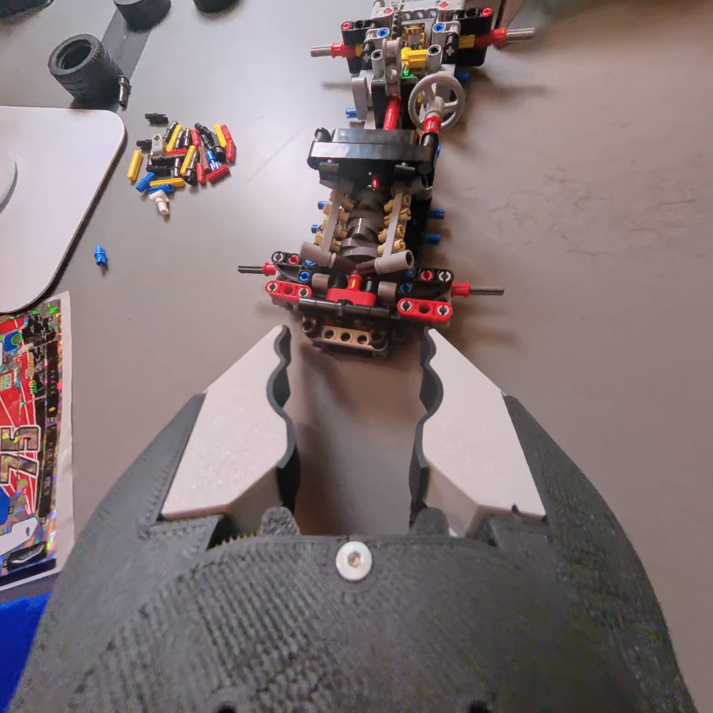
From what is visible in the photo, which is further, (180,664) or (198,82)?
(198,82)

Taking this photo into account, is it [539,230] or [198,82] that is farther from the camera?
[198,82]

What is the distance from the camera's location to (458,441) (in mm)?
77

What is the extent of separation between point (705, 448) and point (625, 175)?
141 millimetres

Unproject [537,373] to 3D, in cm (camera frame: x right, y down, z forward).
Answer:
(8.7, 0.8, 14.3)

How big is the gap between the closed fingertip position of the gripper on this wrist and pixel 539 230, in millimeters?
112

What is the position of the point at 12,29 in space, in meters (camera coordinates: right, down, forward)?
(-0.329, -0.313, 0.286)

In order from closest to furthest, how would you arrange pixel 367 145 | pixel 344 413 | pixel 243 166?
pixel 367 145 < pixel 344 413 < pixel 243 166

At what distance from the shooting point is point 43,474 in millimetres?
164

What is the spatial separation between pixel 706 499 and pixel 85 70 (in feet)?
1.45

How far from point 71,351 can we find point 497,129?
29.3 cm

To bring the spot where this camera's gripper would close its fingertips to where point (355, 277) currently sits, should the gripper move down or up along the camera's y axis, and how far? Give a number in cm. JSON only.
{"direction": "up", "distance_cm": 2.1}

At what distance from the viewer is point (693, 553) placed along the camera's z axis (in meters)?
0.12

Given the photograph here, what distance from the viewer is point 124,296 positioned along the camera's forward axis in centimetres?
18.9

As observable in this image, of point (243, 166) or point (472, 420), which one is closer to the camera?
point (472, 420)

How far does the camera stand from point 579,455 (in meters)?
0.13

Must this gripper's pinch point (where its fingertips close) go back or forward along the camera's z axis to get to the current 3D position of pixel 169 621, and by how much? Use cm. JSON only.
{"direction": "back", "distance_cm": 10.9}

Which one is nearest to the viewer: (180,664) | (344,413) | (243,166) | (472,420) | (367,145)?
(180,664)

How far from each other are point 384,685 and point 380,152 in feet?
0.50

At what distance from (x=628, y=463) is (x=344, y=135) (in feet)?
0.61

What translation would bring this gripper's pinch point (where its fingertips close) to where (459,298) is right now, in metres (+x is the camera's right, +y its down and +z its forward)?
(0.054, -0.016, 0.005)

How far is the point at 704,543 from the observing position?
0.386 ft

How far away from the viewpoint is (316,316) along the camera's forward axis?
0.466ft

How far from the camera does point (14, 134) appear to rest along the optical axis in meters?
0.24

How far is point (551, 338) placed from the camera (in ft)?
0.48

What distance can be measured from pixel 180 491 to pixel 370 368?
104mm

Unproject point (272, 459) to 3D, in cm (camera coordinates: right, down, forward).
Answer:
(-2.0, 2.5, 7.2)
